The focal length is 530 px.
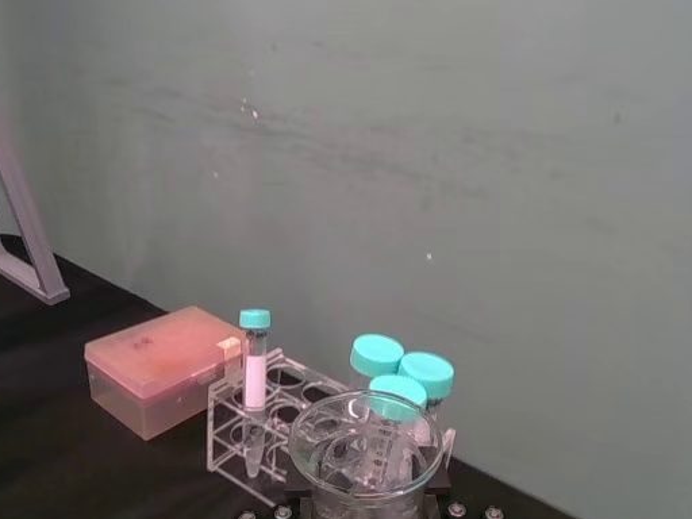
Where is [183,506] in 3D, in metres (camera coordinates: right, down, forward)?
(-0.113, 0.171, 0.356)

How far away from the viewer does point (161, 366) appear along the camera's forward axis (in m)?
0.414

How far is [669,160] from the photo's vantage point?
54.4cm

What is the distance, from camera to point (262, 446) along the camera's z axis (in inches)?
14.69

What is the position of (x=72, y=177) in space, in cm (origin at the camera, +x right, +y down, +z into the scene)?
(-61.3, -18.3, 117.1)

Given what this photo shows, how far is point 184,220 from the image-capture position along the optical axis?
985 mm

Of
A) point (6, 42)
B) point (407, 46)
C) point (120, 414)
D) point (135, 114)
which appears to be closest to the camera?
point (120, 414)

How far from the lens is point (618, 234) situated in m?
0.586

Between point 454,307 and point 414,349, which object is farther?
point 414,349

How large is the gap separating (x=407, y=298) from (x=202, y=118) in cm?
46.1

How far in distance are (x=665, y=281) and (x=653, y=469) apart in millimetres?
230

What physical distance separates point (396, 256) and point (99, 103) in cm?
70.5

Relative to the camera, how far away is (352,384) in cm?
35.1

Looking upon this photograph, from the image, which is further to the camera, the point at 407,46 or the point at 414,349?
the point at 414,349

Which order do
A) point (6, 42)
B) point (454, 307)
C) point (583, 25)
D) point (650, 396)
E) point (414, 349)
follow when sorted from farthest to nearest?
point (6, 42)
point (414, 349)
point (454, 307)
point (650, 396)
point (583, 25)

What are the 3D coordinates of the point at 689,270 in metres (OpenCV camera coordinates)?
(0.354, 0.012, 0.557)

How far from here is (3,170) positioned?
0.538 metres

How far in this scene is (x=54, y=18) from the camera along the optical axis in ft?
3.470

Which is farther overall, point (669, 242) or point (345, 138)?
point (345, 138)

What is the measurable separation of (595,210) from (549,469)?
1.135 feet

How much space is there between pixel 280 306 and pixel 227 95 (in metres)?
0.352

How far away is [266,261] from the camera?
888 mm

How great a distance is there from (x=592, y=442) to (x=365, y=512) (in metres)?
0.623
